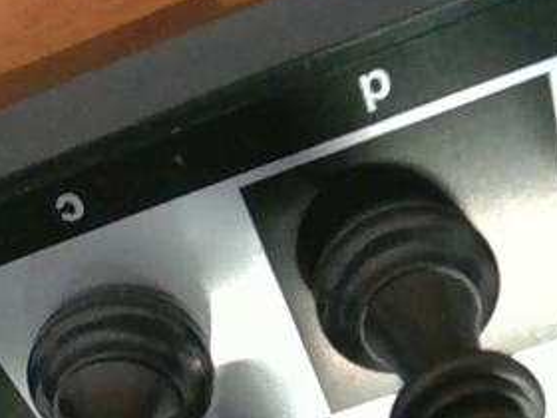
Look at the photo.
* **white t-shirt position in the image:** no white t-shirt in this image
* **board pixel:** <209, 134>
